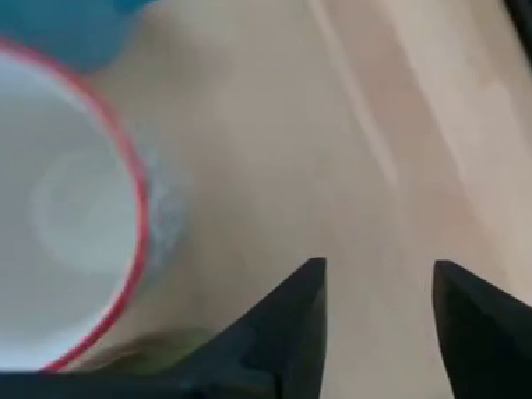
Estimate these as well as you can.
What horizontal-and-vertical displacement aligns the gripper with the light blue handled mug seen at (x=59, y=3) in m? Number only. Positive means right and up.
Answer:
(-0.097, 0.066)
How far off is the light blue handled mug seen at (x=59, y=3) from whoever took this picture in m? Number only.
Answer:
0.140
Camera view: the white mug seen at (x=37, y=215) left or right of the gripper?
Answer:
left
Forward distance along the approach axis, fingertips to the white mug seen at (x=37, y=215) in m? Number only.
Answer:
0.007
